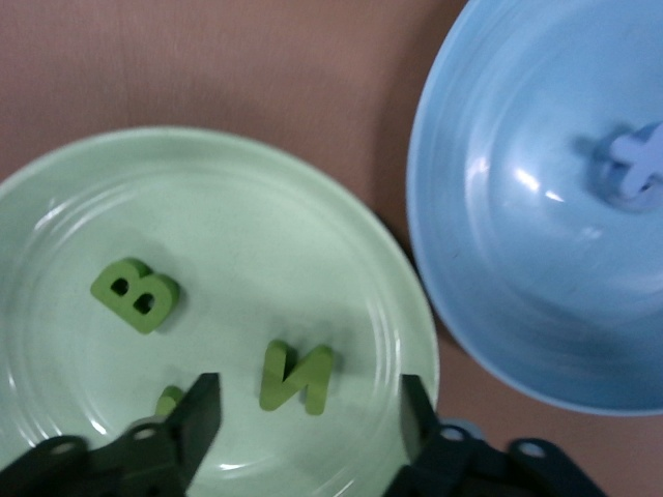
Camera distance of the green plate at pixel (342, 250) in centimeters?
approx. 16.6 cm
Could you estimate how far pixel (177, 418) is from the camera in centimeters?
approx. 12.1 cm
